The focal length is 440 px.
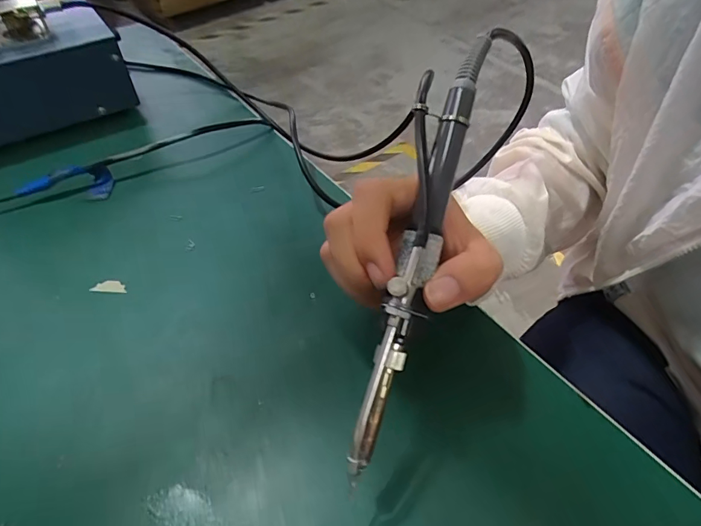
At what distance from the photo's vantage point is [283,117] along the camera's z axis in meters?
1.541

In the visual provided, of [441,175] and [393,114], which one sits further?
[393,114]

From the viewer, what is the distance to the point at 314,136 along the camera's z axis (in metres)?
1.502

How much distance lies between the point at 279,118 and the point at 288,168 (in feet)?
4.231

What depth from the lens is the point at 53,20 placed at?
14.31 inches

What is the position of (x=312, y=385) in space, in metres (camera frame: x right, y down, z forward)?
(-0.022, 0.069, 0.246)

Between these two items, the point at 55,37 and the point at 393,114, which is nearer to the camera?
the point at 55,37

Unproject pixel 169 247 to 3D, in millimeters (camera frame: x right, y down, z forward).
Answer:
(-128, -11, 310)

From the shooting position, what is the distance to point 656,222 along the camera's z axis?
0.895ft

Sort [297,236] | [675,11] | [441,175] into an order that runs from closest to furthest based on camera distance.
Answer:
[441,175], [675,11], [297,236]

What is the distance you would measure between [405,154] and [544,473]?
135.4 cm

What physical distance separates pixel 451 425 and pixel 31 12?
17.43 inches

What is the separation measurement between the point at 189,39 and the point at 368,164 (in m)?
0.773

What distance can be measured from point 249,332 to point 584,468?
0.646ft

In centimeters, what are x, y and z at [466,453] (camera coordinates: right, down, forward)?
(5.9, 9.8, 22.4)

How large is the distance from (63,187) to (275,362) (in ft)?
0.734

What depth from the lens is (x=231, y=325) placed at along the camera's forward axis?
270mm

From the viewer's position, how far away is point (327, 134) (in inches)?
59.29

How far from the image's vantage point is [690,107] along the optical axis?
233 millimetres

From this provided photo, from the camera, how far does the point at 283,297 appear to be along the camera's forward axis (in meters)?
0.285

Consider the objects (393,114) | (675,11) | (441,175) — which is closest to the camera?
(441,175)

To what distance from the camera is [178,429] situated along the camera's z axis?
0.226 m

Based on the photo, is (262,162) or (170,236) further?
(262,162)
